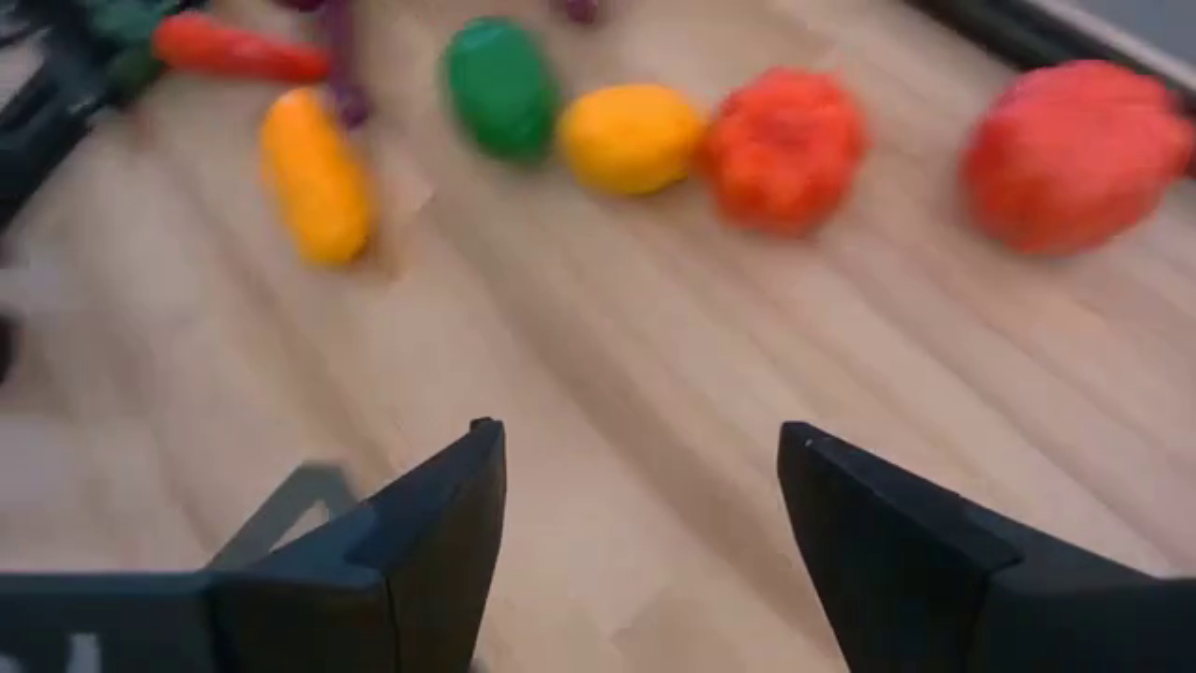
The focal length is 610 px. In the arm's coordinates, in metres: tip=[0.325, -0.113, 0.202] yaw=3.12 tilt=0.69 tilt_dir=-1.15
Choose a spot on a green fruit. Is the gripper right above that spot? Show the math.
Green fruit: at (498, 85)
Going straight down, the gripper lands at: (756, 481)
Gap right in the image ≈ -0.115 m
Gap up in the image ≈ 0.204 m
Image right, in the arm's axes = (cos(yaw), sin(yaw)) = (cos(3.12), sin(3.12)) = (-1.000, 0.022)
Image up, in the arm's axes = (-sin(yaw), cos(yaw)) = (-0.022, -1.000)
Move = gap right · image right + gap up · image up = -0.115 · (-1.000, 0.022) + 0.204 · (-0.022, -1.000) = (0.111, -0.207) m
Target = tip + move = (0.325, -0.113) + (0.111, -0.207) = (0.436, -0.320) m
Length of the move = √(0.111² + (-0.207)²) = 0.235 m
Lined up (within 0.02 m)? 0.235 ≥ 0.02, so no
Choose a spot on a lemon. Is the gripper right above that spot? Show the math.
Lemon: at (632, 137)
Going straight down, the gripper lands at: (756, 481)
Gap right in the image ≈ -0.046 m
Gap up in the image ≈ 0.164 m
Image right, in the arm's axes = (cos(yaw), sin(yaw)) = (cos(3.12), sin(3.12)) = (-1.000, 0.022)
Image up, in the arm's axes = (-sin(yaw), cos(yaw)) = (-0.022, -1.000)
Move = gap right · image right + gap up · image up = -0.046 · (-1.000, 0.022) + 0.164 · (-0.022, -1.000) = (0.042, -0.165) m
Target = tip + move = (0.325, -0.113) + (0.042, -0.165) = (0.367, -0.278) m
Length of the move = √(0.042² + (-0.165)²) = 0.170 m
Lined up (within 0.02 m)? 0.170 ≥ 0.02, so no
